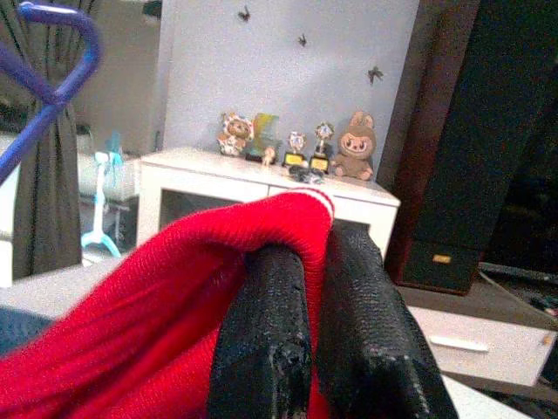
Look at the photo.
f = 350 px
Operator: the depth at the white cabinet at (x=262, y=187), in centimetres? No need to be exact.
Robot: About 97 centimetres
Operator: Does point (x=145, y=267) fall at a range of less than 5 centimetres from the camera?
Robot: No
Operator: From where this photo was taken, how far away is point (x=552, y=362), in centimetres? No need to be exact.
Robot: About 109 centimetres
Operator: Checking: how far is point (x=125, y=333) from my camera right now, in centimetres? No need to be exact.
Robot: About 9 centimetres
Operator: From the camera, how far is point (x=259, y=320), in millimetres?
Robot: About 61 millimetres
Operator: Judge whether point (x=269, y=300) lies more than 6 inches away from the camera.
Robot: No
